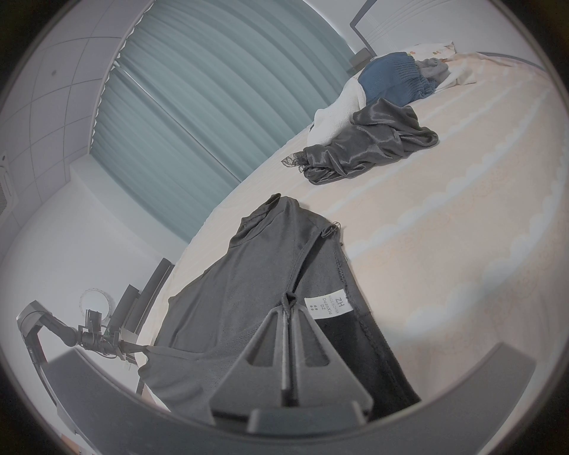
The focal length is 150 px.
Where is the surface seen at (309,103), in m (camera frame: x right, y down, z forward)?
(0.237, -1.144, 1.179)

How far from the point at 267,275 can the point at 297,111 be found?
1.551m

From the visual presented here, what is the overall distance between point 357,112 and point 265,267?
27.0cm

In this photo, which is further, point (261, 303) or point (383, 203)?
point (261, 303)

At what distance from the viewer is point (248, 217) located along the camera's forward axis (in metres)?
0.359

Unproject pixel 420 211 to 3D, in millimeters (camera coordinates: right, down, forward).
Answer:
(119, -14, 107)

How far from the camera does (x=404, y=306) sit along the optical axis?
0.077m

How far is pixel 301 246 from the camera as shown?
0.561 feet

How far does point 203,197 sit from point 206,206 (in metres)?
0.139

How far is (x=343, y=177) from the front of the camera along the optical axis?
0.226 m

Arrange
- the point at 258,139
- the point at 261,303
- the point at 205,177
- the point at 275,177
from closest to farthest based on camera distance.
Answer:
the point at 261,303
the point at 275,177
the point at 258,139
the point at 205,177

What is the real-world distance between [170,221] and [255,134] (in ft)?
6.372

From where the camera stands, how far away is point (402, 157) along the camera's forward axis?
16.0 centimetres

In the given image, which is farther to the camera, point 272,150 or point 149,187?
point 149,187

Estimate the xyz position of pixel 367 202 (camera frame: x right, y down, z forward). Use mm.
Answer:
(95, -29, 162)

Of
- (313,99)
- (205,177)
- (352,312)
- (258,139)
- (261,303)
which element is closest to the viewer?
(352,312)

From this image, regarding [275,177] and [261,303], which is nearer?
[261,303]

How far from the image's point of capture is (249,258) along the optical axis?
10.04 inches

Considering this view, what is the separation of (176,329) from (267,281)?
28.7cm

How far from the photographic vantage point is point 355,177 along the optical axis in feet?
0.678

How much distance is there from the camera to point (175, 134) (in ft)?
4.408

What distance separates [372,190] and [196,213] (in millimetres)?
2348

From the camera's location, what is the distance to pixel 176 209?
2.011m
